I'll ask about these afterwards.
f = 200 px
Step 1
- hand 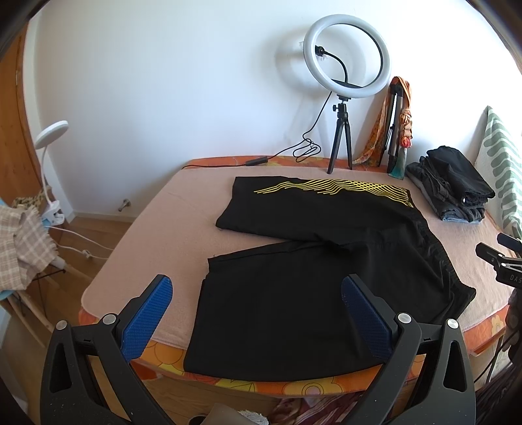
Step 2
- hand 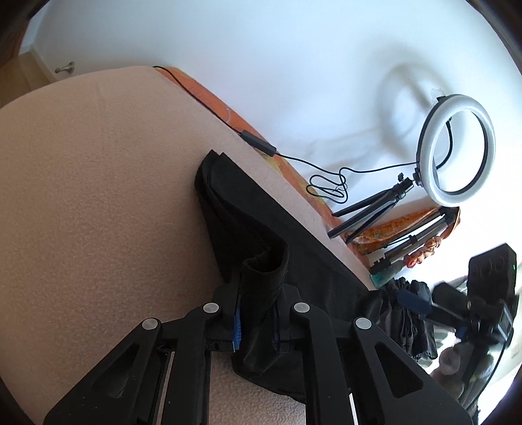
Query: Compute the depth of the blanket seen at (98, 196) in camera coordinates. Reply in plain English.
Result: The distance between the lens and the blanket seen at (98, 196) is 11.6 cm.
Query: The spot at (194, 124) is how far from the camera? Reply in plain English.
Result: The depth of the spot at (194, 124) is 25.8 cm.
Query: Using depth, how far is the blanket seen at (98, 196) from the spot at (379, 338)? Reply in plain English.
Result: The actual distance between the blanket seen at (98, 196) and the spot at (379, 338) is close to 18.7 cm.
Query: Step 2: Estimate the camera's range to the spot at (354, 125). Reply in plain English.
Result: The distance from the camera to the spot at (354, 125) comes out to 36.0 cm.
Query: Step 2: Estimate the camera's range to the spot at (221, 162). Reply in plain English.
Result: The distance between the lens and the spot at (221, 162) is 23.7 cm.
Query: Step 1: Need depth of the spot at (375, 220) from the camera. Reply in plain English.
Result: Seen from the camera, the spot at (375, 220) lies at a depth of 36.9 cm.
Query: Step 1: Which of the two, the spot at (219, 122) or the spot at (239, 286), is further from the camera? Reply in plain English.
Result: Of the spot at (219, 122) and the spot at (239, 286), the one farther from the camera is the spot at (219, 122).
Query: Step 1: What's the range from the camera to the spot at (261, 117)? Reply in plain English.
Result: The distance from the camera to the spot at (261, 117) is 61.1 cm.
